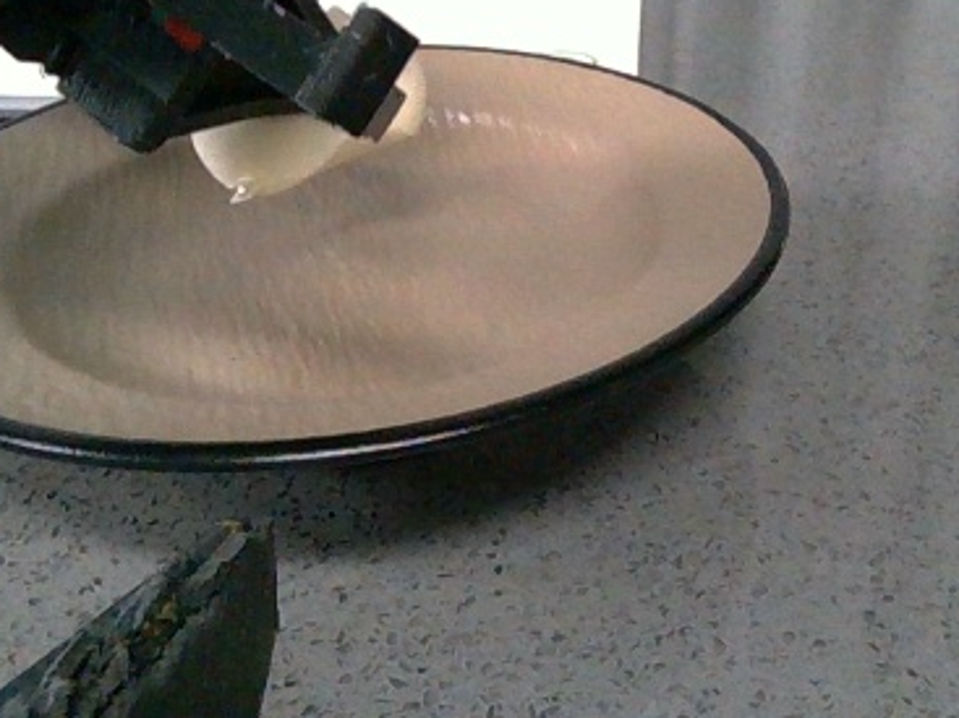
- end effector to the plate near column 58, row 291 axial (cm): 15.1
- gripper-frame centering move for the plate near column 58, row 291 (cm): left: 14.2 and down: 5.5
